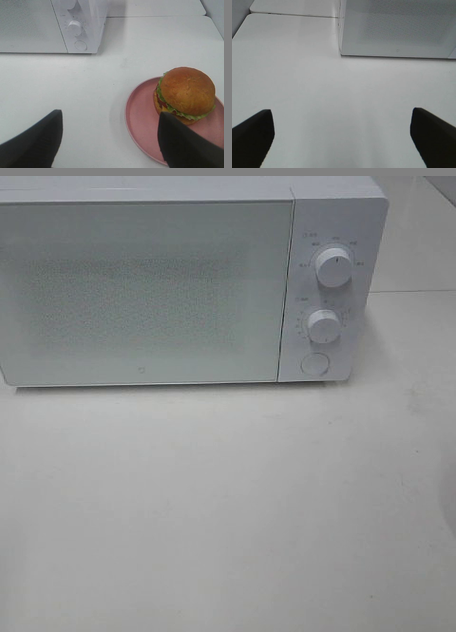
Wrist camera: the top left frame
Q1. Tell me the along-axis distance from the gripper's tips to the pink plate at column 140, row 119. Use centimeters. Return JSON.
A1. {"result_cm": 22.1}

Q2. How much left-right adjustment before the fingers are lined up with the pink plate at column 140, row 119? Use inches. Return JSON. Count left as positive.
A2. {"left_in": -2.6}

